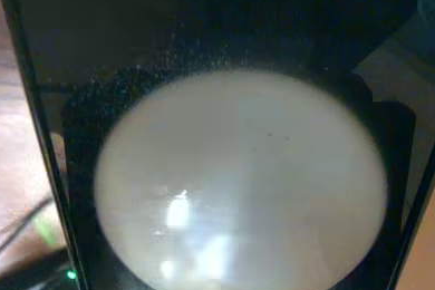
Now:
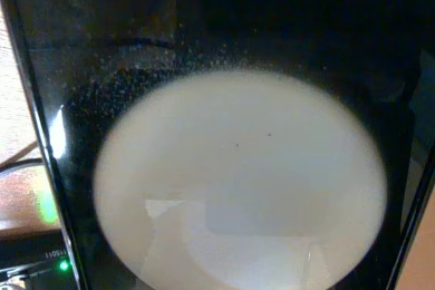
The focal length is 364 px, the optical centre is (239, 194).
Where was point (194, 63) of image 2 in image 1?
moved
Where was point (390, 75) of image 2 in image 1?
on the gripper
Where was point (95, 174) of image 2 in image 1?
moved
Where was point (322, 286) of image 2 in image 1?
moved
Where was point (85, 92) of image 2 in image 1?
on the gripper
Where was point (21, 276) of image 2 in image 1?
out of view
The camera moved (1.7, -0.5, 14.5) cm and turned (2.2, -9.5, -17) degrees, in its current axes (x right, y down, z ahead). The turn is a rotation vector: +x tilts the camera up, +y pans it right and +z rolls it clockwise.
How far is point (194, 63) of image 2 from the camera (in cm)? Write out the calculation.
In image 1: it moved, so can't triangulate
Depth ≈ 6.0 cm
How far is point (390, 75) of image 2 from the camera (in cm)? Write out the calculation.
In image 1: it moves with the camera, so can't triangulate
Depth ≈ 5.8 cm
